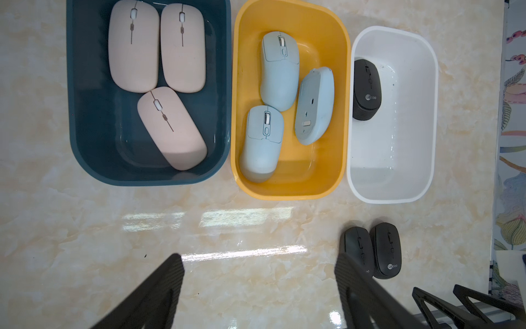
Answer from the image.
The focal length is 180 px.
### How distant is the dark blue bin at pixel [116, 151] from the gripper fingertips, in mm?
254

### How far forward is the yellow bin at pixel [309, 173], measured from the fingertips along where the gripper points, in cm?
21.1

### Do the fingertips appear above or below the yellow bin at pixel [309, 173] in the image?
below

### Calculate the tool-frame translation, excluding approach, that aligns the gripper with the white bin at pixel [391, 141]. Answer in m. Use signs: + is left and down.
-0.253, 0.040

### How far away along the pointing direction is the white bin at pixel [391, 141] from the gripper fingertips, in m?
0.271

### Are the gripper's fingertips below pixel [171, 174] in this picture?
yep

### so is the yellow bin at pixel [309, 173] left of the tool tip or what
nope

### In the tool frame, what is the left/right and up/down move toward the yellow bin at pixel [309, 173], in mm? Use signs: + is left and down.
-83, 72

